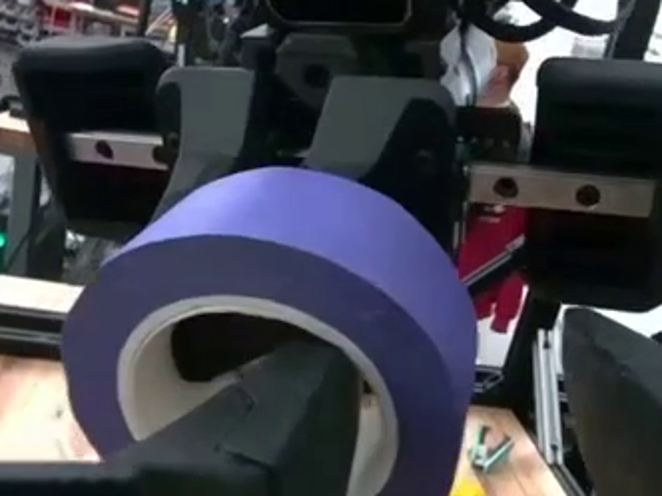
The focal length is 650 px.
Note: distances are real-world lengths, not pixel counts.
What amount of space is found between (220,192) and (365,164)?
0.149ft

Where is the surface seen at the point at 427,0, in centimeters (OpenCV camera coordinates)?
(2.6, -6.6, 16.8)

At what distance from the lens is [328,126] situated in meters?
0.148

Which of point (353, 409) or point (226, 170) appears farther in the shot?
point (226, 170)

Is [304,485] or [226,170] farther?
[226,170]

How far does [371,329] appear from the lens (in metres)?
0.088

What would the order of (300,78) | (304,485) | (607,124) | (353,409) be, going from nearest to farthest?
(304,485) < (353,409) < (607,124) < (300,78)

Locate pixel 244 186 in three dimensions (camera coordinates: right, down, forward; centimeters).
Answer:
(-1.3, -1.0, 10.3)

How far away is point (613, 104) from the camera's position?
0.136 metres

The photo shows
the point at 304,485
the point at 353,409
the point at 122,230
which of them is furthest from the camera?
the point at 122,230

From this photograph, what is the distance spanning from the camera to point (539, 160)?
0.152 metres

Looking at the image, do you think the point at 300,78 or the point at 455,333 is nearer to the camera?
the point at 455,333

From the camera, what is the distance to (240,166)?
0.158 m

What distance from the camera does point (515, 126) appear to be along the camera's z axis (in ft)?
0.518

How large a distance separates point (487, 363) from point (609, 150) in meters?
0.762

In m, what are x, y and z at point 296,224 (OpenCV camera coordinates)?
(-0.005, -0.003, 0.092)

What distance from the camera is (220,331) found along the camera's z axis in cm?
11.3

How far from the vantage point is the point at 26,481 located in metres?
0.037

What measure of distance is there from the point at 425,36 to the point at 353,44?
0.066ft

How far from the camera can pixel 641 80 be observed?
0.133 meters

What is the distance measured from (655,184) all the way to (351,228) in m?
0.084

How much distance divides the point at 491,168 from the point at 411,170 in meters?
0.023

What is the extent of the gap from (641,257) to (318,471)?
109mm
